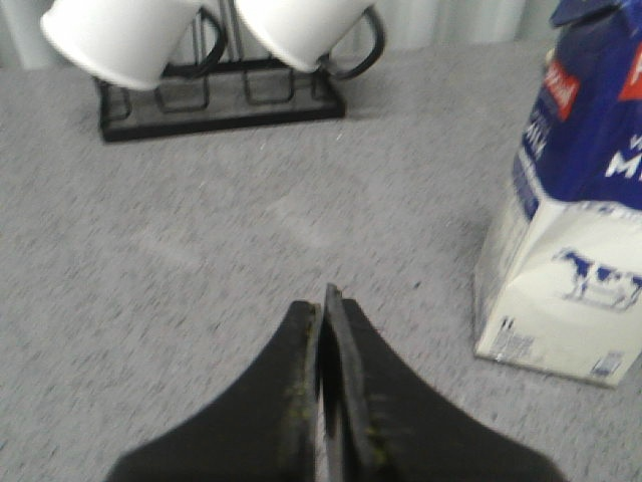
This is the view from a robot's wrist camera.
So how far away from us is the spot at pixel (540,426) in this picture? Maybe 0.265 m.
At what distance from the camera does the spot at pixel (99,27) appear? It's 0.347 m away.
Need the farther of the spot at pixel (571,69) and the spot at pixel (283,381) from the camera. The spot at pixel (571,69) is deeper.
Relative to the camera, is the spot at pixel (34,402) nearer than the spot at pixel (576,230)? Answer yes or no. no
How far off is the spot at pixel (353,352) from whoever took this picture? Its depth is about 0.091 m.
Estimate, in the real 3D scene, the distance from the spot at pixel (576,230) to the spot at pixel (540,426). ~0.109 m
